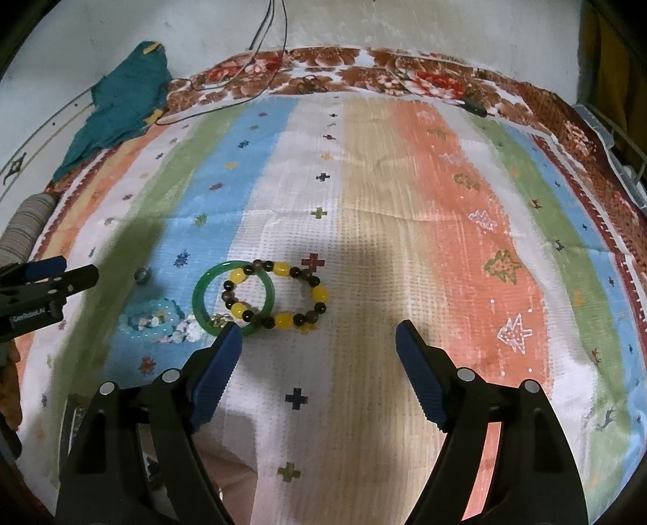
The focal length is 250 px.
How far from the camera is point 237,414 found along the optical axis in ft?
0.496

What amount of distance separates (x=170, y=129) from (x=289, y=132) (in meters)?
0.343

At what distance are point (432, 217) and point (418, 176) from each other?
7.5 centimetres

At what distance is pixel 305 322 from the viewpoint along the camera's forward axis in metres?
0.189

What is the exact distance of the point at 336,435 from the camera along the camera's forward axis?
13.9 cm

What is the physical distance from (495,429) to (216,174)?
1.409 feet

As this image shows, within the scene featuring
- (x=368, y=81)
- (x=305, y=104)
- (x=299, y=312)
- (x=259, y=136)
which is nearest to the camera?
(x=299, y=312)

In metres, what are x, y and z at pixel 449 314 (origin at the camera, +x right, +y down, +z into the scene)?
(0.105, 0.042, 0.185)

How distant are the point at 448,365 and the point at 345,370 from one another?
10.3 cm

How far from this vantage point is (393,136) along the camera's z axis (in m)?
0.351

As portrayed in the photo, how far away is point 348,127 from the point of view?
0.374 m

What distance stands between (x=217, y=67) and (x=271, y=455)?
3.401 ft

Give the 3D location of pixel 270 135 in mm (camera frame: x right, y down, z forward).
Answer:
(-88, -215, 369)

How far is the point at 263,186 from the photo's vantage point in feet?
0.938

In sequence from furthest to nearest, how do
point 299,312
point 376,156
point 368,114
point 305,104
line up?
point 305,104 → point 368,114 → point 376,156 → point 299,312

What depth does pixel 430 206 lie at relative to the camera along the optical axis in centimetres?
25.2

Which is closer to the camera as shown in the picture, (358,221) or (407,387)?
(407,387)

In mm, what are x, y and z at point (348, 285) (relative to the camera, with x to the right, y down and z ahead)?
(21, 18, 205)

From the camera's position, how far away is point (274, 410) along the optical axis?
0.152 metres

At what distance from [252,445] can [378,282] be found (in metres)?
0.164

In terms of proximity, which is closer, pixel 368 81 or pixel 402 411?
pixel 402 411

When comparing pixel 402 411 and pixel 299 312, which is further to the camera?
pixel 299 312

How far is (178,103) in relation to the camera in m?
0.566
